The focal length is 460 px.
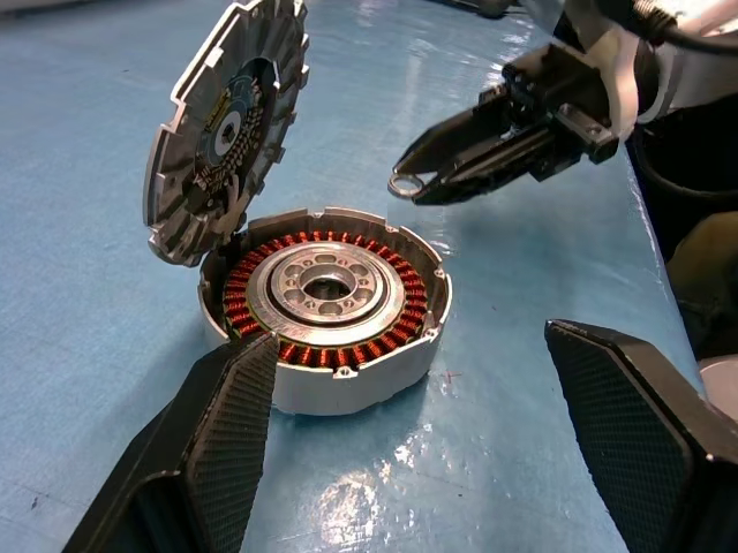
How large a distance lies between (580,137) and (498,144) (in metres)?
0.034

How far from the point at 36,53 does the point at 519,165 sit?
34.1cm

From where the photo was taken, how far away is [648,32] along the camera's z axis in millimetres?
178

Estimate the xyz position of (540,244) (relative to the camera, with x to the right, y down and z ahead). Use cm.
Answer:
(9.3, -1.9, 24.6)

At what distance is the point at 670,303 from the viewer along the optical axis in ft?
0.753

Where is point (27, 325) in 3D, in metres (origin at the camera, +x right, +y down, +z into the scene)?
(-0.125, 0.017, 0.163)

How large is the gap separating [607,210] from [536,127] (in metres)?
0.112

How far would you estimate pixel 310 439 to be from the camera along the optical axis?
0.149 m

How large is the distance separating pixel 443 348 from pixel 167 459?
0.448ft

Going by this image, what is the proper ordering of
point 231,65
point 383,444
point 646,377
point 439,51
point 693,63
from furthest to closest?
point 439,51 > point 693,63 > point 383,444 > point 231,65 > point 646,377

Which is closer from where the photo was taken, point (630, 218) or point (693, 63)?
point (693, 63)

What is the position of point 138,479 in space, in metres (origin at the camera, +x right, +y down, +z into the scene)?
(-0.030, 0.026, 0.059)

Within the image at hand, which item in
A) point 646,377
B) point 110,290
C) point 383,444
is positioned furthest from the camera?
point 110,290

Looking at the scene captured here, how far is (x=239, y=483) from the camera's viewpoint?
0.077 meters

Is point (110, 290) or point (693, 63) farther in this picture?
point (693, 63)

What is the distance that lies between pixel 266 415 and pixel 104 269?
0.132 meters

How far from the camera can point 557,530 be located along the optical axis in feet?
0.459

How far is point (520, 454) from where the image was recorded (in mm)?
157

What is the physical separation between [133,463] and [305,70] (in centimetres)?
15.3

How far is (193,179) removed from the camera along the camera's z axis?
5.07 inches

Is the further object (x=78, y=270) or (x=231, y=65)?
(x=78, y=270)

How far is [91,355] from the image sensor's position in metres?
0.159

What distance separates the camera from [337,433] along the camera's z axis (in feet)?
0.499
